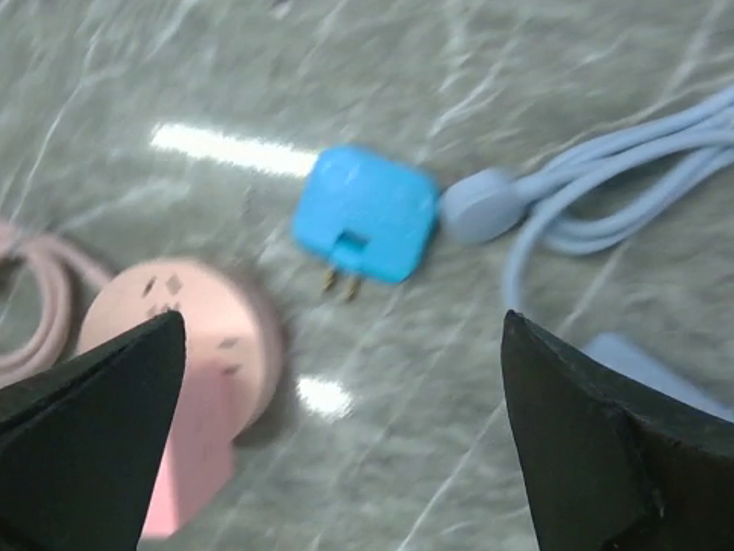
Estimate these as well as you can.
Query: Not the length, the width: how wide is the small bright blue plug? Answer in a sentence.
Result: I'd estimate 6.5 cm.
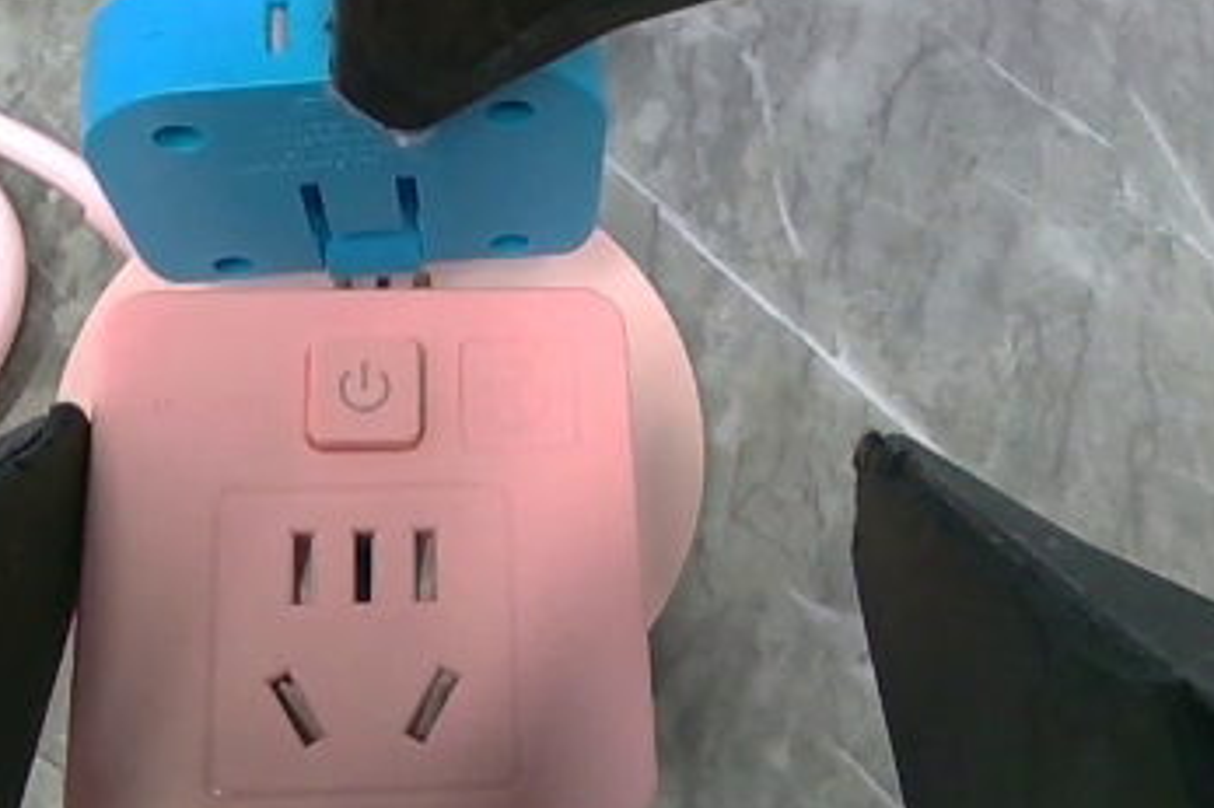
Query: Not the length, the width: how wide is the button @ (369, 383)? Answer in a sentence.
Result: I'd estimate 1.2 cm.
